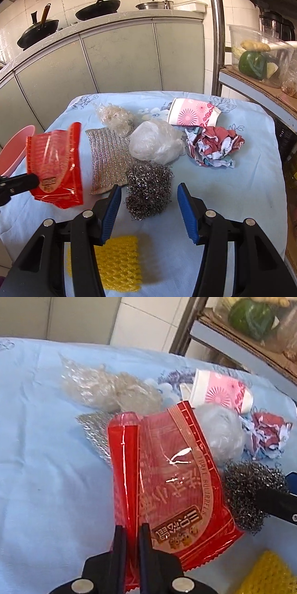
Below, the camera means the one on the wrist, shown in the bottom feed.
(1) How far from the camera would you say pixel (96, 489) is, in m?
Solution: 0.210 metres
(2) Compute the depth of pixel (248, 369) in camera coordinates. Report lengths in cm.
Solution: 52.8 centimetres
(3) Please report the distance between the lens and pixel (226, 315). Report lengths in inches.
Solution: 20.7 inches
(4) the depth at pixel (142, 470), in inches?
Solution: 5.6 inches
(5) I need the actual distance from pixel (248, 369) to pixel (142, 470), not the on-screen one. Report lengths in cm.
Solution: 47.2 centimetres
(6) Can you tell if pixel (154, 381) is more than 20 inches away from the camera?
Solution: no
